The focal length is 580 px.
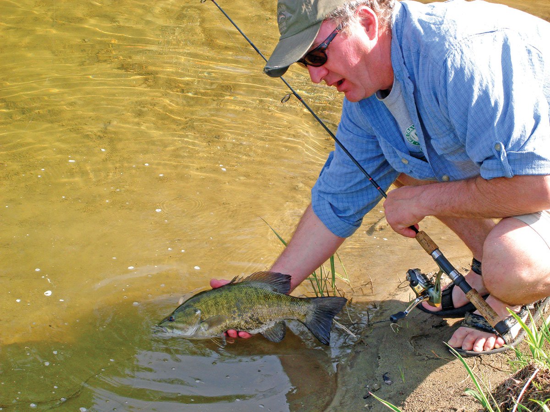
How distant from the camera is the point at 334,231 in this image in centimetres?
347

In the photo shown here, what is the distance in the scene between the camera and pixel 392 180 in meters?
3.54

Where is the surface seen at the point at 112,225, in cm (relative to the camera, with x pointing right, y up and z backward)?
(-122, -15, -432)

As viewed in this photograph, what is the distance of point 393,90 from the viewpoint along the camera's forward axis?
9.25ft

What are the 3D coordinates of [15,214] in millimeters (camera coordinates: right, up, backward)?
(-1939, -60, -4316)

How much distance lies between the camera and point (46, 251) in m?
4.04

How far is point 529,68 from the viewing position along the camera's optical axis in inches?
96.7

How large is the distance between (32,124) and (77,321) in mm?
2501

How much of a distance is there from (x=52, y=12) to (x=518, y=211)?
6342 mm

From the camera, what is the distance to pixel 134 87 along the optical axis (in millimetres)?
6012

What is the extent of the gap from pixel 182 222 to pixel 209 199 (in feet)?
1.20

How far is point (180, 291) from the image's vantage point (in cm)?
383

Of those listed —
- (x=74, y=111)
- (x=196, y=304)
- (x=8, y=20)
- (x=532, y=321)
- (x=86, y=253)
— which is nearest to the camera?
(x=532, y=321)

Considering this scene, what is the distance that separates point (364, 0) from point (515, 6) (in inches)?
288

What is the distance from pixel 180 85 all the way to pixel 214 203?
201 centimetres

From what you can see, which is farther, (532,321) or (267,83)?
(267,83)

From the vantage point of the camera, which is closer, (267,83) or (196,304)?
(196,304)

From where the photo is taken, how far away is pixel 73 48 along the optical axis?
21.3 feet

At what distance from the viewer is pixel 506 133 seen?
94.6 inches

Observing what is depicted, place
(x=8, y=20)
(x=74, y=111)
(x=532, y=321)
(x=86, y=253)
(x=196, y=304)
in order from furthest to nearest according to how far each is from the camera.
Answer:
(x=8, y=20) → (x=74, y=111) → (x=86, y=253) → (x=196, y=304) → (x=532, y=321)

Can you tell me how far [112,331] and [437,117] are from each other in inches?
88.3

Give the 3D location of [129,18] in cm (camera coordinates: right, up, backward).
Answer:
(-182, 234, -722)

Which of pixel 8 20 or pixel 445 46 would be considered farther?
pixel 8 20
